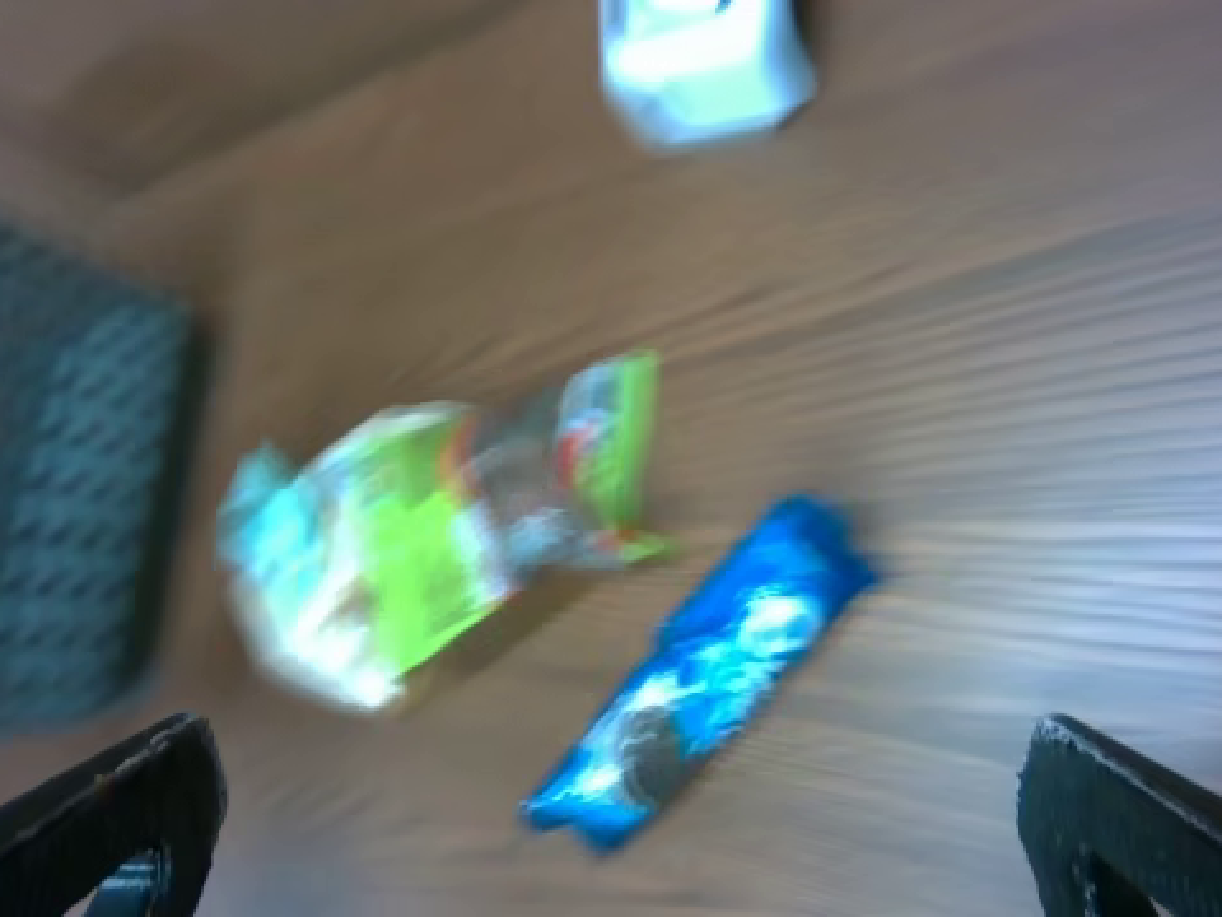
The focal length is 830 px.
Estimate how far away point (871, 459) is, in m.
0.36
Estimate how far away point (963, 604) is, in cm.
32.8
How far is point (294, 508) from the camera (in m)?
0.48
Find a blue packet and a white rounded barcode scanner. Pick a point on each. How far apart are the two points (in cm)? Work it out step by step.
Blue packet: at (752, 622), depth ~ 34.1 cm
White rounded barcode scanner: at (706, 64), depth ~ 40.1 cm
Difference in the image plane ~ 26.0 cm
Depth difference = 40.1 - 34.1 = 6.0 cm
Distance = sqrt(difference in the image plane**2 + depth difference**2) = sqrt(26.0**2 + 6.0**2) = 26.7 cm
